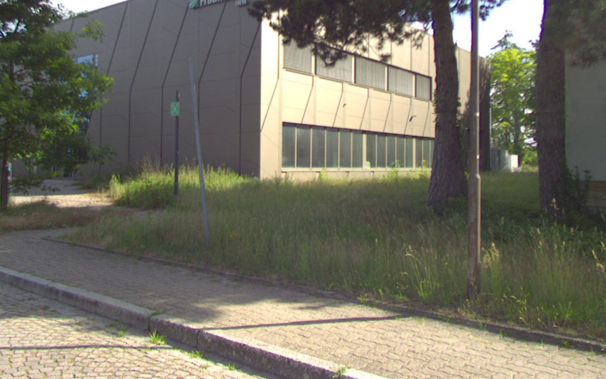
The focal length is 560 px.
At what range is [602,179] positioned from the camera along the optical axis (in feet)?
54.4

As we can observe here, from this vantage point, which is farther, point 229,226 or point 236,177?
point 236,177

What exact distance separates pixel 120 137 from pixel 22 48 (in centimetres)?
1788

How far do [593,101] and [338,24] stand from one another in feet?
31.7

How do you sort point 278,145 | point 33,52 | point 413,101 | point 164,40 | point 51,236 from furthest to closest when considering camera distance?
1. point 413,101
2. point 164,40
3. point 278,145
4. point 33,52
5. point 51,236

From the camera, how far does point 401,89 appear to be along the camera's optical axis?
34901 mm

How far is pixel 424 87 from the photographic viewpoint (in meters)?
37.5

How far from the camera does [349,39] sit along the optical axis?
35.3ft

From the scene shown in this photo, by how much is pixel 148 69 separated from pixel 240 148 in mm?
7924

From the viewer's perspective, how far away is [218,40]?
25.2 meters

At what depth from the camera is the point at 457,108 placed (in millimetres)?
13844

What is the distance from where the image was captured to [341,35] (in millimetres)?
10487

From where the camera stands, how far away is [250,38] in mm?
24009

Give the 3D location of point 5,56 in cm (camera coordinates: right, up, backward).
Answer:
(-658, 285, -1158)

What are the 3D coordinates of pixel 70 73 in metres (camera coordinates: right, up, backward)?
(-5.43, 2.63, -12.37)

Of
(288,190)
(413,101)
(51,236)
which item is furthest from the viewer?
(413,101)

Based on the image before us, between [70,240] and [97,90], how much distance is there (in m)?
5.50

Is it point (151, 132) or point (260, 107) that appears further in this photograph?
point (151, 132)

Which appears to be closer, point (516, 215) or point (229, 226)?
point (229, 226)

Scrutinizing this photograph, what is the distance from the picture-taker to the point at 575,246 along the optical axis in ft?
25.4

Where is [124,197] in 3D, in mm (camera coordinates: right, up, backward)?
(-6057, -276, -18463)

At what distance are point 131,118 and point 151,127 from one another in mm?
1972

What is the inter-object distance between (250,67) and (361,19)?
1427 centimetres
